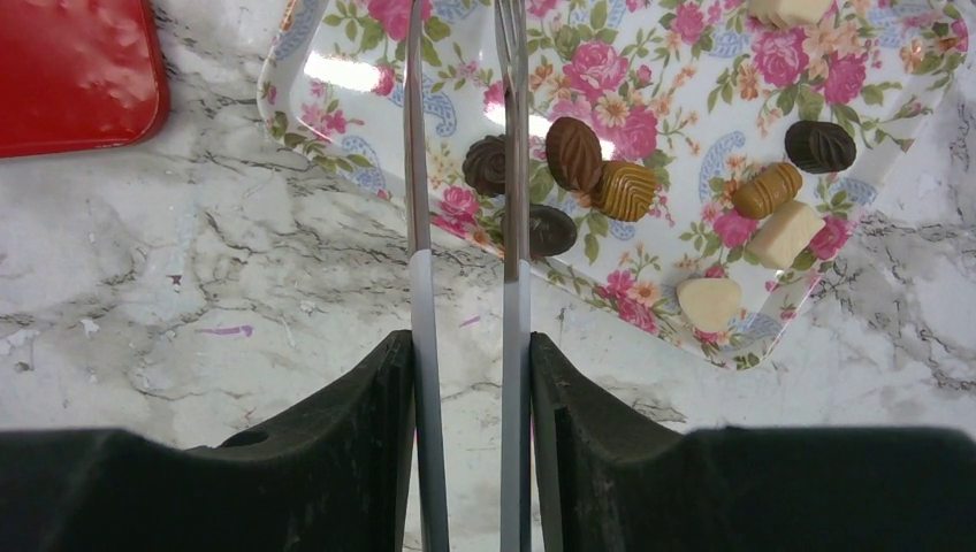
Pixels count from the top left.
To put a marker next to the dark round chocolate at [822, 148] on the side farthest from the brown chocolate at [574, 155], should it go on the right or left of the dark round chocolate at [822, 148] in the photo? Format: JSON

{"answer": "right"}

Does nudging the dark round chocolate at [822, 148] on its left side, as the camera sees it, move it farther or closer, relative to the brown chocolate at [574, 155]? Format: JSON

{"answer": "farther"}

